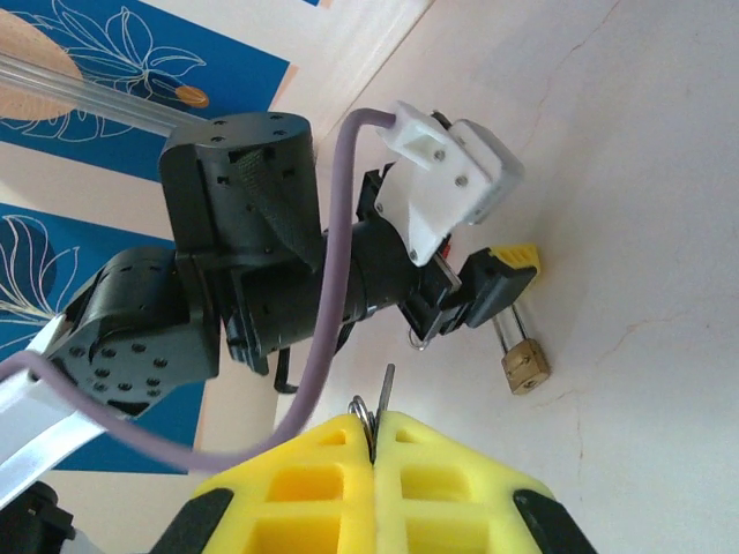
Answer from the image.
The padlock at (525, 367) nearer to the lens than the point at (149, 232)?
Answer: yes
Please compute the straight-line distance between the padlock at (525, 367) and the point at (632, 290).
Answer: 3.2 in
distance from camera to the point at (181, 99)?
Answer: 33.3 in
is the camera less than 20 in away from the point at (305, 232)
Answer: yes
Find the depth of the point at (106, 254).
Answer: 31.7 in
